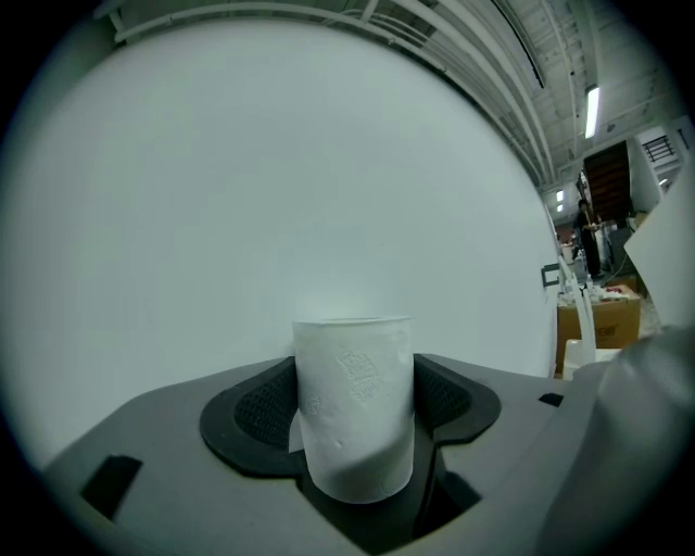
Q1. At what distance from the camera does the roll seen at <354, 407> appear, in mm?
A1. That's 64 mm.

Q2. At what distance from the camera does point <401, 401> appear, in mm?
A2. That's 68 mm.

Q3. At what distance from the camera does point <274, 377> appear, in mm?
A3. That's 60 mm.

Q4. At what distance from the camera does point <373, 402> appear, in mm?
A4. That's 64 mm.

